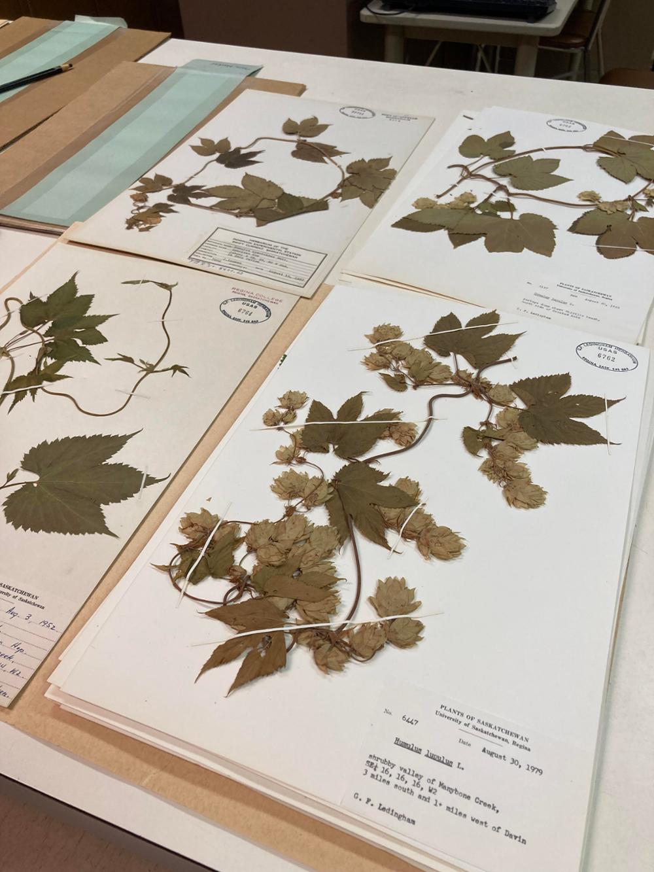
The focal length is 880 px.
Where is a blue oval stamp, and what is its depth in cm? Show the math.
Position in the image: (607, 356)
Opposite edges: (577, 348), (637, 364)
Apparent size = sqrt((637 - 577)^2 + (364 - 348)^2) = 62 px
Actual size: about 6.0 cm
Distance = focal length * actual size / apparent size = 880 * 6.0 / 62 = 85.2 cm
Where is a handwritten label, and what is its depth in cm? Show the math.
Position in the image: (258, 256)
Opposite edges: (197, 248), (318, 267)
Apparent size = sqrt((318 - 197)^2 + (267 - 248)^2) = 122 px
Actual size: about 13.4 cm
Distance = focal length * actual size / apparent size = 880 * 13.4 / 122 = 96.7 cm
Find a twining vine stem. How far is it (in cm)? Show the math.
Position in the image: (244, 148)
Opposite edges: (133, 209), (331, 157)
Apparent size = sqrt((331 - 133)^2 + (209 - 157)^2) = 205 px
Actual size: about 25.1 cm
Distance = focal length * actual size / apparent size = 880 * 25.1 / 205 = 107.7 cm
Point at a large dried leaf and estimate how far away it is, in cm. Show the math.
Position in the image: (558, 411)
Opposite edges: (511, 389), (605, 439)
Apparent size = sqrt((605 - 511)^2 + (439 - 389)^2) = 106 px
Actual size: about 9.5 cm
Distance = focal length * actual size / apparent size = 880 * 9.5 / 106 = 78.9 cm
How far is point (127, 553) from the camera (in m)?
0.736
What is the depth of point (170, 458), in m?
0.789
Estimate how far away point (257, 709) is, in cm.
64.7
